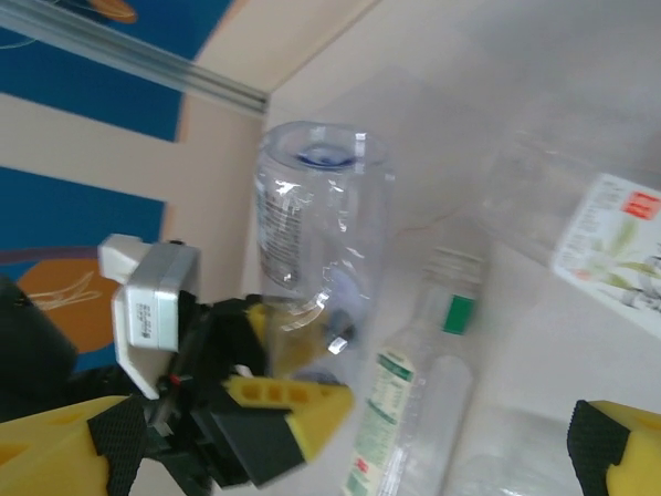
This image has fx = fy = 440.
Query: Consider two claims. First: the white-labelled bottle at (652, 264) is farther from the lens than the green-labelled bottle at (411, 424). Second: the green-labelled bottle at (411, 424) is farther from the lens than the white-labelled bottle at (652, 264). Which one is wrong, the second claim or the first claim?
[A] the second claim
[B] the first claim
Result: B
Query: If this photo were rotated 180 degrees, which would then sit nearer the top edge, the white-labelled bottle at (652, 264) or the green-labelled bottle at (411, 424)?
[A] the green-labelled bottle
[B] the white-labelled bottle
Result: A
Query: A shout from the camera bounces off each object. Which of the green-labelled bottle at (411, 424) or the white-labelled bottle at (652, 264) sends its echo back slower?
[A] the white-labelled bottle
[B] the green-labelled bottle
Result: B
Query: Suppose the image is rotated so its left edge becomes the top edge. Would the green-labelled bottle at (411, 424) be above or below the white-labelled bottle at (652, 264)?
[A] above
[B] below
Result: A
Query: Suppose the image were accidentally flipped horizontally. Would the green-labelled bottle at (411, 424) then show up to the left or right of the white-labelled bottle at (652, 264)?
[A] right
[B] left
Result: A
